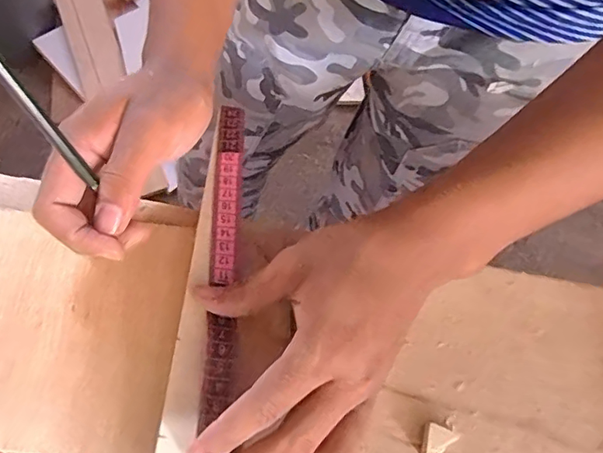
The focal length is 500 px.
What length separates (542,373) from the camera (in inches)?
13.75

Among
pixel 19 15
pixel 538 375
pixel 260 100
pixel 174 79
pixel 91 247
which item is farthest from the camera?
pixel 19 15

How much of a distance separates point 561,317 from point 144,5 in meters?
1.34

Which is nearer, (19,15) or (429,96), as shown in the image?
(429,96)

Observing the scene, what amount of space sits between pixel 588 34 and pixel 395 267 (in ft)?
0.98

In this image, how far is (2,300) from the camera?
0.940ft

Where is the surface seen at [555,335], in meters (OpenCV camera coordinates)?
(0.158, 0.069, 0.365)

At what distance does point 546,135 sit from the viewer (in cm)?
29.7

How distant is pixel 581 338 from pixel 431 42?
0.27m

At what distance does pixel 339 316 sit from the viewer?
0.874 ft

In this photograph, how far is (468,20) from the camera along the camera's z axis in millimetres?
439

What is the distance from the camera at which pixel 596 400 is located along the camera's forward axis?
13.71 inches

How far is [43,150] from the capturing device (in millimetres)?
1250

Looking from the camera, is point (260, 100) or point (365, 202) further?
point (365, 202)

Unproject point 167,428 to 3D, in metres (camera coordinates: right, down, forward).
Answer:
(-0.073, 0.108, 0.269)

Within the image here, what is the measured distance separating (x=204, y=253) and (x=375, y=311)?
114 millimetres

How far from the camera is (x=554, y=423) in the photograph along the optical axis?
0.34m

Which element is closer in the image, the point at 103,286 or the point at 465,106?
the point at 103,286

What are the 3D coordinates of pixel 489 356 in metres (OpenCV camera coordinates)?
(0.113, 0.080, 0.347)

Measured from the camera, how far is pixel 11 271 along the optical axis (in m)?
0.30

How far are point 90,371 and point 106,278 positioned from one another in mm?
59

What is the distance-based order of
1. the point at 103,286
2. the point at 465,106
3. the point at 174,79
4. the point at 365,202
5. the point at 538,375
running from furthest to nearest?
1. the point at 365,202
2. the point at 465,106
3. the point at 538,375
4. the point at 103,286
5. the point at 174,79

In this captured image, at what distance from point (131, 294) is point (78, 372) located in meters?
0.06
